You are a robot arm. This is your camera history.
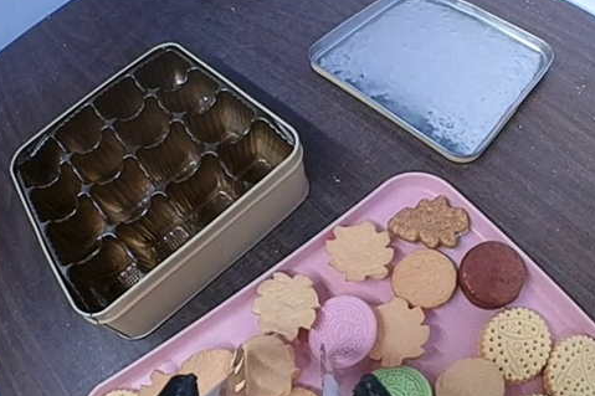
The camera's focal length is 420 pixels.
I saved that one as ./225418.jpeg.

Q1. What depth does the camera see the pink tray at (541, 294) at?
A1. 22.6 cm

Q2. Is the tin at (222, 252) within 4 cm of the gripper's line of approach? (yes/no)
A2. No

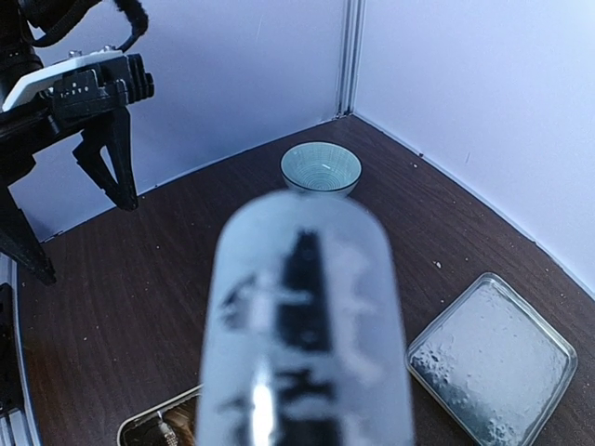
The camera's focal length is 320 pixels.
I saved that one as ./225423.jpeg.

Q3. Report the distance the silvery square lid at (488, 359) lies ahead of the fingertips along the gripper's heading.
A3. 14.2 cm

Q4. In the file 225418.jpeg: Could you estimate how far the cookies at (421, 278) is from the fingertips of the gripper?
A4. 18.4 cm

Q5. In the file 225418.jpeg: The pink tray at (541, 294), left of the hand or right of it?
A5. Right

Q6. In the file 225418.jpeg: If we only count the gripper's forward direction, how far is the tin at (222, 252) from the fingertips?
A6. 16.3 cm

